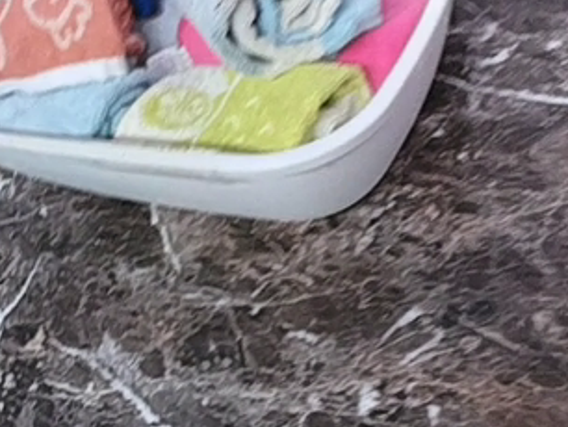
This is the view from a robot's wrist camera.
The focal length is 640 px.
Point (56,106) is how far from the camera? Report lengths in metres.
Approximately 0.357 metres
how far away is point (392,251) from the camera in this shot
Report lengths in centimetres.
Approximately 31.8 centimetres
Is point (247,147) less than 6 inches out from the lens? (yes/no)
No
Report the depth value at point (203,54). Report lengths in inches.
Approximately 14.5 inches
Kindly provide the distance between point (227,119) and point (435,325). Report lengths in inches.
Approximately 5.6 inches
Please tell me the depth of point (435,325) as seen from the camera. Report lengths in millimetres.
Approximately 288 millimetres
